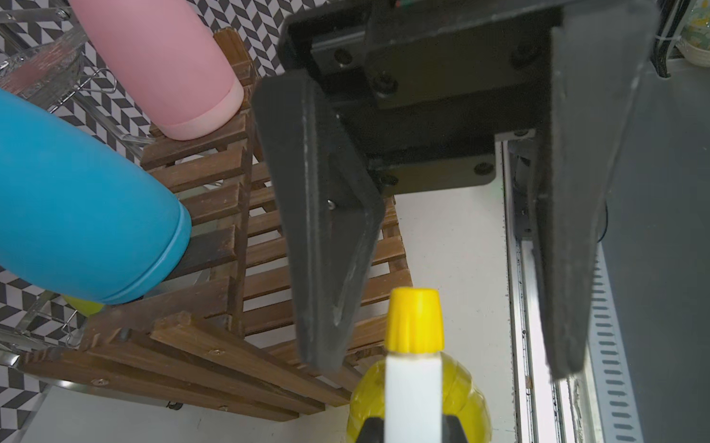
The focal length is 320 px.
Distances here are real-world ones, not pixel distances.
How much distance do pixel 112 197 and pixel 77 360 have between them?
3.39 inches

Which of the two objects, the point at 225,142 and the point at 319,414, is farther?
the point at 319,414

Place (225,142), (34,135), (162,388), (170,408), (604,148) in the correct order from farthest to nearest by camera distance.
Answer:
(170,408) > (225,142) > (162,388) > (34,135) > (604,148)

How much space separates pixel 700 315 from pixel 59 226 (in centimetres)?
60.4

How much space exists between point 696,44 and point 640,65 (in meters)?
0.742

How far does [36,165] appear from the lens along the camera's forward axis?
6.75 inches

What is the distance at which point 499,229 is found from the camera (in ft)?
1.574

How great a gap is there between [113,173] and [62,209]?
0.095 feet

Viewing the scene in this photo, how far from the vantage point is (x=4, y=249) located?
0.590ft

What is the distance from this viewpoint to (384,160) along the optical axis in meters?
0.136

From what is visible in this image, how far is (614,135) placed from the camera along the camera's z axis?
0.067m

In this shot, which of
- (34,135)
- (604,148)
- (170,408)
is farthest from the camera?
(170,408)

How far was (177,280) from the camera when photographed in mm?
229

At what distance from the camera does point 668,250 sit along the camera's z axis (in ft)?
1.282

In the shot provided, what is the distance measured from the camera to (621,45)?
0.066m

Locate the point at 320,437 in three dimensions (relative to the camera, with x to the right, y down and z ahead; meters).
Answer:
(-0.041, 0.255, 0.391)

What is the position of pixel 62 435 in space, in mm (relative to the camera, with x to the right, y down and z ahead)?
(-425, 294, 492)

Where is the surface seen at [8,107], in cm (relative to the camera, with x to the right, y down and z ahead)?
(-15.8, -4.9, 16.7)

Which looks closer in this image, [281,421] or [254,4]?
[281,421]

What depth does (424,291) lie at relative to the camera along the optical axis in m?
0.086

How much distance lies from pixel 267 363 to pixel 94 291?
11.4 centimetres

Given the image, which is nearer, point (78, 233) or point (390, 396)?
point (390, 396)

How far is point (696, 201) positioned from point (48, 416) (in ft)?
3.301
